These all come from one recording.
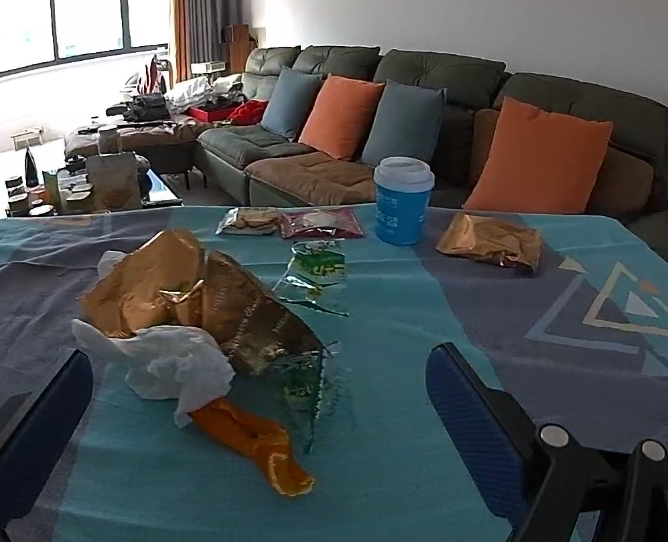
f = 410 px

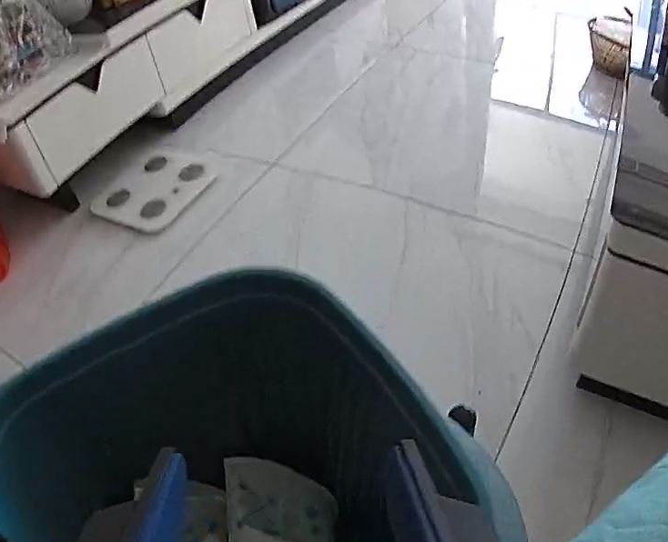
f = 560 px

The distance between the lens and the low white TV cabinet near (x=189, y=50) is 1635 millimeters.
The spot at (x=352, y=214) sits 1327 millimeters from the camera.
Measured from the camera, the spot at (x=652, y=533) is 120 millimeters away.
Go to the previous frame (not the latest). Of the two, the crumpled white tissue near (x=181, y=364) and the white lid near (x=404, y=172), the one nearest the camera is the crumpled white tissue.
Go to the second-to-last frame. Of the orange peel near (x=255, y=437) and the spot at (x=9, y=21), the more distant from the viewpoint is the spot at (x=9, y=21).
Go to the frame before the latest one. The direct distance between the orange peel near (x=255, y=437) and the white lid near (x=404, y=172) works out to 277 millimeters.
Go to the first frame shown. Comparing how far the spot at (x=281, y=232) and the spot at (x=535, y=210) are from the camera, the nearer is the spot at (x=281, y=232).
